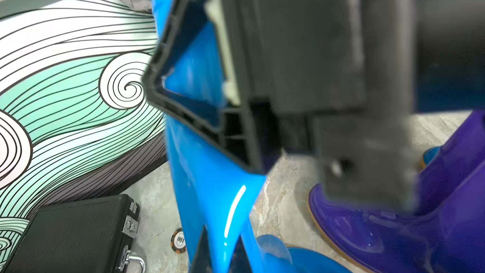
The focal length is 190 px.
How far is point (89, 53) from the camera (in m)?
0.33
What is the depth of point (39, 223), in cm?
36.9
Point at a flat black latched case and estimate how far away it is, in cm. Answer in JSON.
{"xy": [70, 240], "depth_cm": 33.5}
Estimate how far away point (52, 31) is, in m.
0.28
